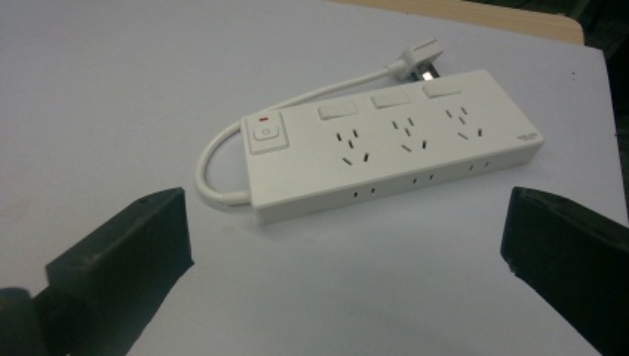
Would a negative result for the width of the plug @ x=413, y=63 minus the width of the power strip indicate a calculation mistake? Answer: No
To approach the plug, should a gripper at the image's centre head left or right in the picture? Answer: Right
If only a small patch of counter is free, is the plug the worse one to put there rather than the power strip? Answer: No
